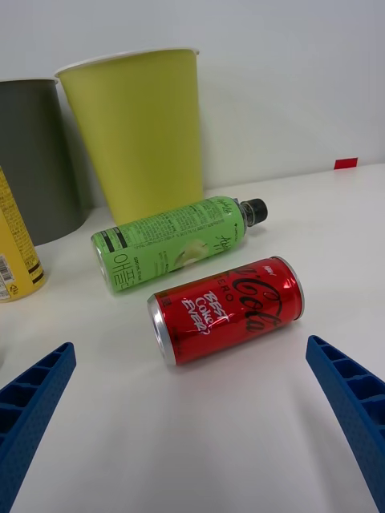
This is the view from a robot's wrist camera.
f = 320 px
* **the red can end-to-end length:** 11 centimeters
* **farther item, the red can vs the yellow-labelled bottle at (20, 269):** the yellow-labelled bottle
* **object width the red can:** 5 centimeters
* **the green bottle at (127, 255) aperture needed:** 6 centimeters
* **depth of the green bottle at (127, 255):** 30 centimeters
